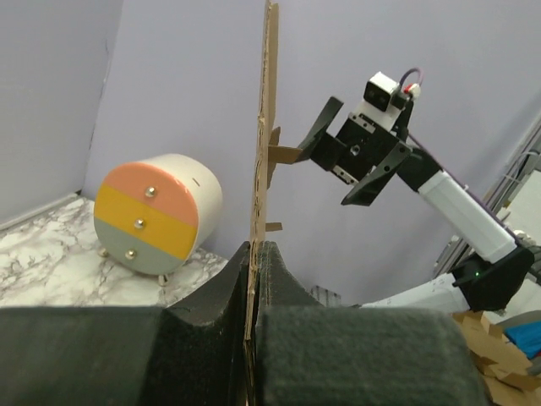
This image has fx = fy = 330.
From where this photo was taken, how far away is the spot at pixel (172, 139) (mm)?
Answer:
Approx. 895 mm.
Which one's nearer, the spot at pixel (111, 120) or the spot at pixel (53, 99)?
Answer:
The spot at pixel (53, 99).
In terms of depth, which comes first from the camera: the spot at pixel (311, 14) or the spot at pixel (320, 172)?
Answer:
The spot at pixel (311, 14).
